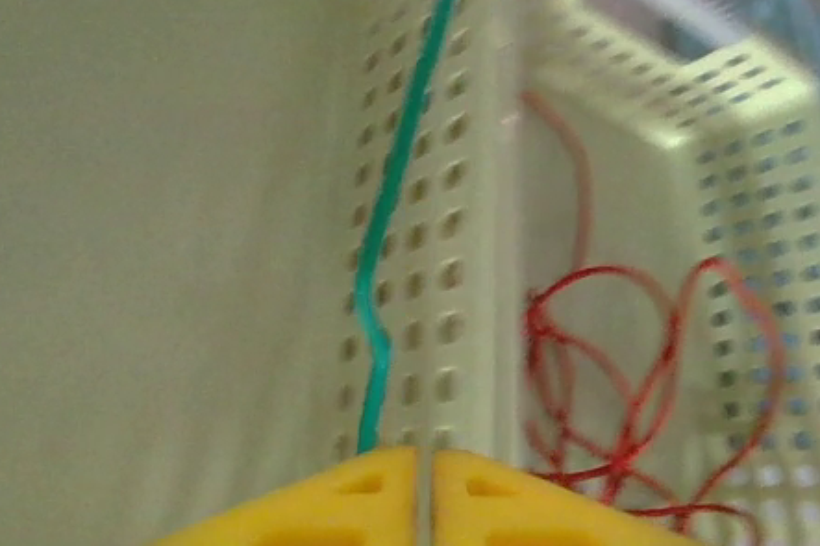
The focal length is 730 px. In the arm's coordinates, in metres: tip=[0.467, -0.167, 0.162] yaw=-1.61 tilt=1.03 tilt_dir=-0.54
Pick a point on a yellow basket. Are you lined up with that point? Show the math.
Yellow basket: at (121, 111)
Spot straight below the gripper: (99, 498)
Gap right in the image: about -0.014 m (measured parallel to the ground, though from here the point appears right of the landing spot)
Gap up in the image: about 0.111 m
Image right, in the arm's axes = (cos(yaw), sin(yaw)) = (cos(-1.61), sin(-1.61)) = (-0.039, -0.999)
Image up, in the arm's axes = (-sin(yaw), cos(yaw)) = (0.999, -0.039)
Move = gap right * image right + gap up * image up = -0.014 * (-0.039, -0.999) + 0.111 * (0.999, -0.039) = (0.111, 0.010) m
New position = tip + move = (0.467, -0.167) + (0.111, 0.010) = (0.578, -0.157) m
Distance to move = sqrt(0.111^2 + 0.010^2) = 0.111 m
Lined up (within 0.02 m)? 0.111 >= 0.02, so no
